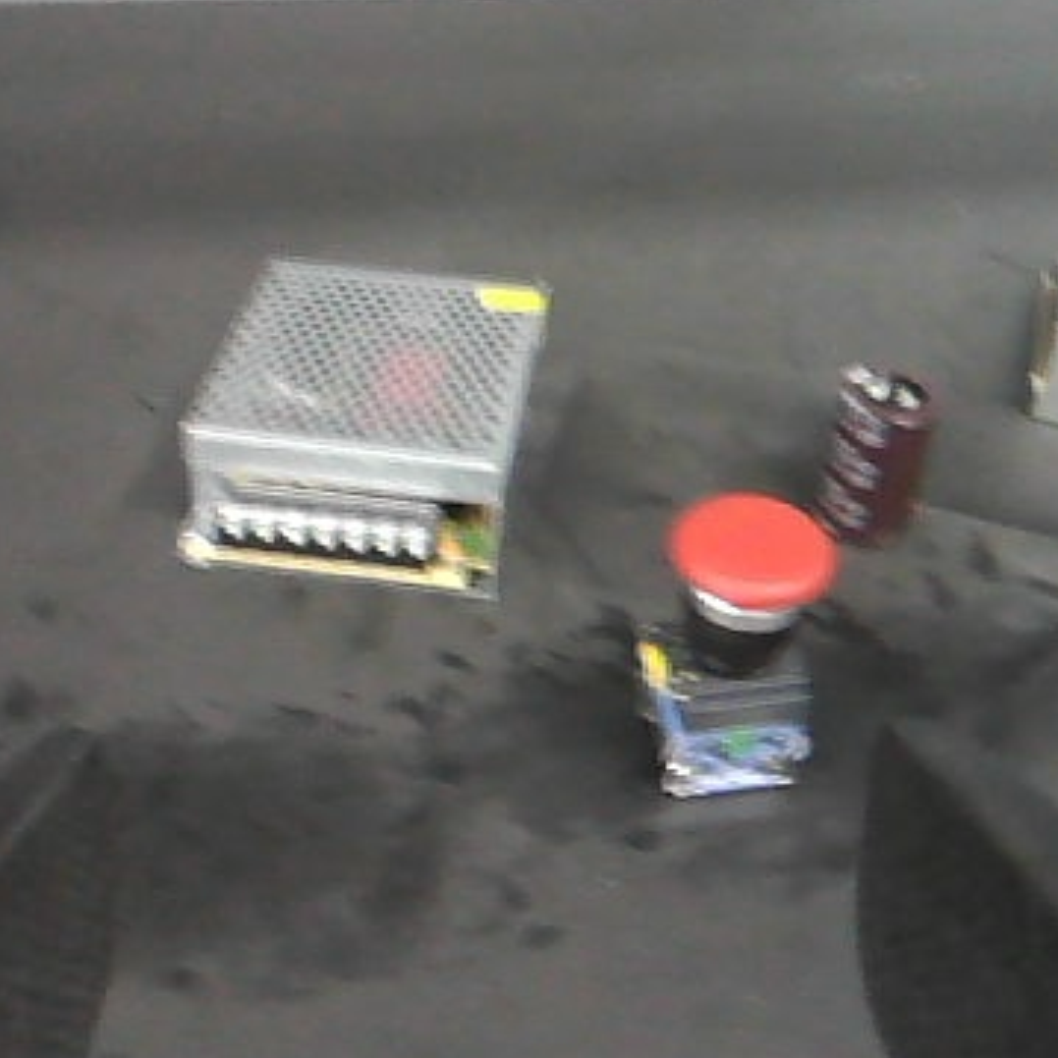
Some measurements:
Estimate the width of the red cap near (750,552): is it above 6 cm?
No.

which way would the red cap near (750,552) have to go, left or right, to be in the middle of the frame horizontally?
Left.

